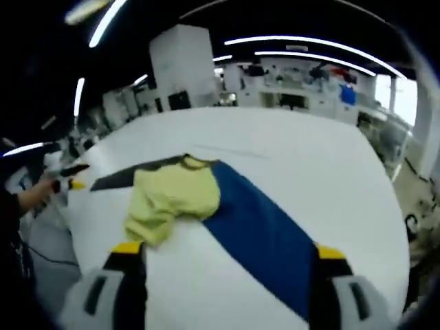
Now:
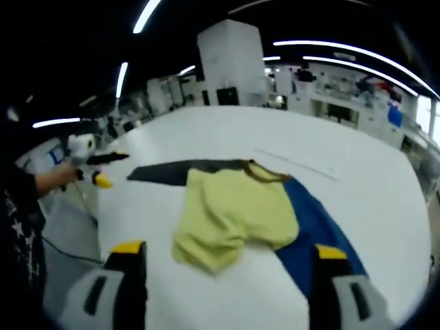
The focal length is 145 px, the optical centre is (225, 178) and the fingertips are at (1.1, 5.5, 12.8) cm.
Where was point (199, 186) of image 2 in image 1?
[142, 182]
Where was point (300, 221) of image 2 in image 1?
[222, 195]
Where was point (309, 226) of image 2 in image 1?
[232, 198]
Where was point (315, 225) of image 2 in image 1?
[239, 196]
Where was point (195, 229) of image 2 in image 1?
[136, 213]
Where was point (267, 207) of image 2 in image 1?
[195, 188]
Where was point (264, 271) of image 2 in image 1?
[193, 239]
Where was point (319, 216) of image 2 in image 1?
[243, 189]
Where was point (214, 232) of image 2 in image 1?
[151, 213]
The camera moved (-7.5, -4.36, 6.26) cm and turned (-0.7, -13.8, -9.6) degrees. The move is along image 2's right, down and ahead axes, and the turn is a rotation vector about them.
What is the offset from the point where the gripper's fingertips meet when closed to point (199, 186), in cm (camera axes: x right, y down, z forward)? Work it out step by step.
Same point in image 1: (142, 182)
Lens distortion: too large to triangulate
Estimated depth ≈ 33.0 cm
Right of the camera ≈ -6.2 cm
Down from the camera ≈ 1.9 cm
From the fingertips = (right, down, depth) − fingertips = (-6.2, 1.9, 33.0) − (1.1, 5.5, 12.8) = (-7.3, -3.6, 20.2) cm
Between the fingers? no
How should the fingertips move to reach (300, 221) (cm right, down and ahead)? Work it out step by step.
Same point in image 1: (222, 195)
Lens distortion: too large to triangulate
Estimated depth ≈ 23.2 cm
Right of the camera ≈ 13.6 cm
Down from the camera ≈ 8.0 cm
From the fingertips = (right, down, depth) − fingertips = (13.6, 8.0, 23.2) − (1.1, 5.5, 12.8) = (12.5, 2.5, 10.4) cm
Between the fingers? no
